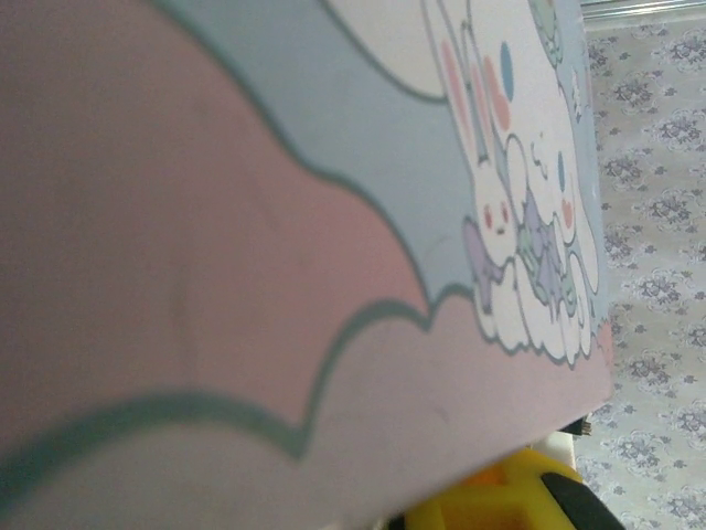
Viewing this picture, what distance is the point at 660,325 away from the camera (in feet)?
1.98

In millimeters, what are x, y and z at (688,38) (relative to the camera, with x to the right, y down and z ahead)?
(476, -327, 617)

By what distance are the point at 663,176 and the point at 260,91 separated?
73.4 centimetres

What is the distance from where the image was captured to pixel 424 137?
0.221ft

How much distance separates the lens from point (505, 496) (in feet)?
0.19

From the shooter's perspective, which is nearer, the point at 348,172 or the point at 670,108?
the point at 348,172

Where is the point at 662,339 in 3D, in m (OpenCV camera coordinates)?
(0.427, 0.104, 0.601)

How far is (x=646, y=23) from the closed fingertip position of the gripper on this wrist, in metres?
0.80

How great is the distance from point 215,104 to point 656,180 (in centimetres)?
73.6

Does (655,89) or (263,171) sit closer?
(263,171)

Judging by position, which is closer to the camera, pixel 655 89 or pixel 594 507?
pixel 594 507

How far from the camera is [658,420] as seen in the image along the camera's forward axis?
0.59 metres

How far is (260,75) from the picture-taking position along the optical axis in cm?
5.0

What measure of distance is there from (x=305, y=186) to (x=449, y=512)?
0.05 metres

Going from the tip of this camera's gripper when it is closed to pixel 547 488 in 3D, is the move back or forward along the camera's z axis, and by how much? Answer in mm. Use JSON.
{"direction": "back", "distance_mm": 34}

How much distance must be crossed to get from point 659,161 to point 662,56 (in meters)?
0.16

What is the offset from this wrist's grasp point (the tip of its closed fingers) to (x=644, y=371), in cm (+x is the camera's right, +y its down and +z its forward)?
(40.4, 11.5, 51.4)

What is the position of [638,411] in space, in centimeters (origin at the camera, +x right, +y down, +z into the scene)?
(39.6, 20.6, 60.5)

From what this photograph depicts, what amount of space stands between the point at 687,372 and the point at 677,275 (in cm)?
13.3

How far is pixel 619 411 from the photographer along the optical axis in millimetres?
615

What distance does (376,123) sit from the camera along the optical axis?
0.201 ft

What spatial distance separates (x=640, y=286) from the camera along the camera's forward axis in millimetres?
618

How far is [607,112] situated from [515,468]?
0.74 m

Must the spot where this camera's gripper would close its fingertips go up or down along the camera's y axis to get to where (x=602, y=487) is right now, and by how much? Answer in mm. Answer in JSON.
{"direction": "down", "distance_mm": 283}

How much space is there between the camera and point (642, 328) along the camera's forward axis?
0.61 meters
